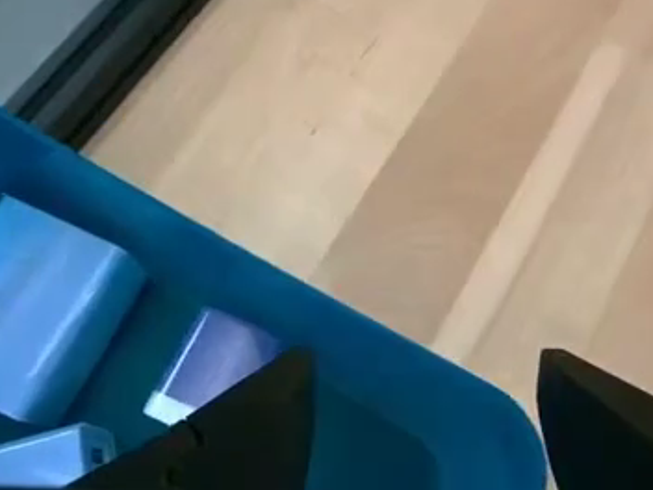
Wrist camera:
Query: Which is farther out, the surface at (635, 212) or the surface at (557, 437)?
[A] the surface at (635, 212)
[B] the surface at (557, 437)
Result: [A]
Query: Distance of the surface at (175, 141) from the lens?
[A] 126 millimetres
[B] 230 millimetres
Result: [B]
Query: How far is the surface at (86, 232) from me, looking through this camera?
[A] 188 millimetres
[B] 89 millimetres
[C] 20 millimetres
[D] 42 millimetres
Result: [A]
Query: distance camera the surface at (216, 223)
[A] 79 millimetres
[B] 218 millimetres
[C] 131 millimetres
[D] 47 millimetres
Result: [B]
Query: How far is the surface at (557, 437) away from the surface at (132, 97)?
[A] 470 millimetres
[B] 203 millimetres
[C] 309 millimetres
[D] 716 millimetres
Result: [B]
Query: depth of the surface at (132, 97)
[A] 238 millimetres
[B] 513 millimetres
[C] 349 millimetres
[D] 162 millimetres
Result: [A]
